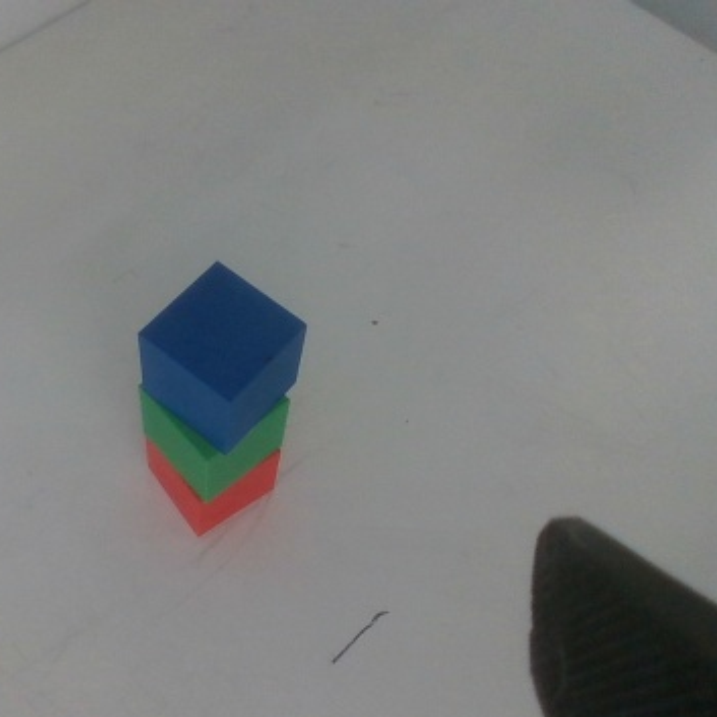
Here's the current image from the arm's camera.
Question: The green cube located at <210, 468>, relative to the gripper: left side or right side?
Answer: Easy: left.

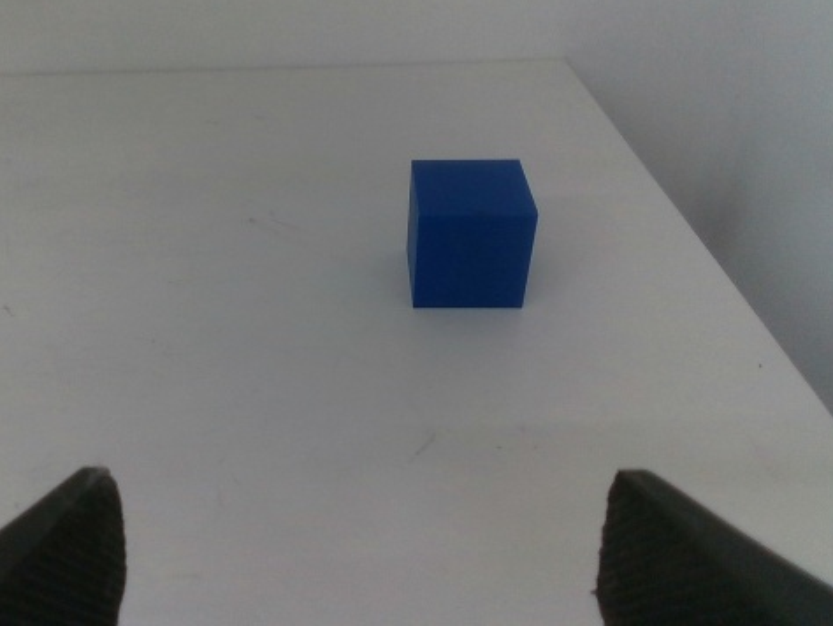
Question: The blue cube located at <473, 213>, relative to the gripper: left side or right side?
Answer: Easy: right.

